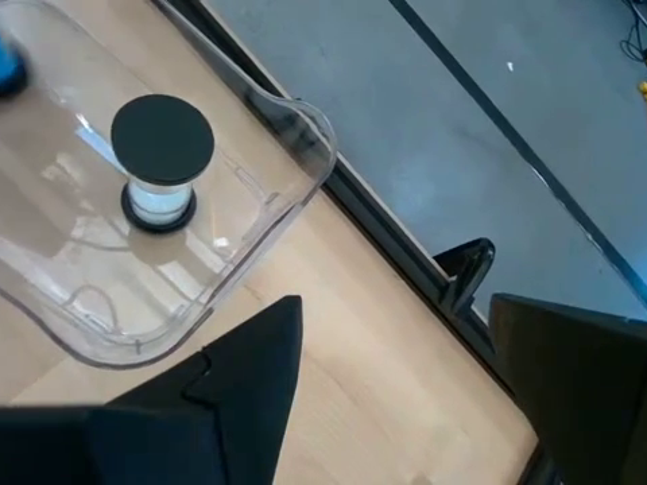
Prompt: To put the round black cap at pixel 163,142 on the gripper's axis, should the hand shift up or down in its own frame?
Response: Go up.

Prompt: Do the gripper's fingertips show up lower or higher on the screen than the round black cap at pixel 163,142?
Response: In the image, the gripper's fingertips appear lower than the round black cap at pixel 163,142.

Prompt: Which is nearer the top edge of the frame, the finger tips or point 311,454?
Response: The finger tips are nearer the top of the frame than point 311,454.

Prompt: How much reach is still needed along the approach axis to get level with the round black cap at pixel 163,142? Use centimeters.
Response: 12.0 centimeters more.

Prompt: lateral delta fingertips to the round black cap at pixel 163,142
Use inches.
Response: Just about 4.2 inches to the left.

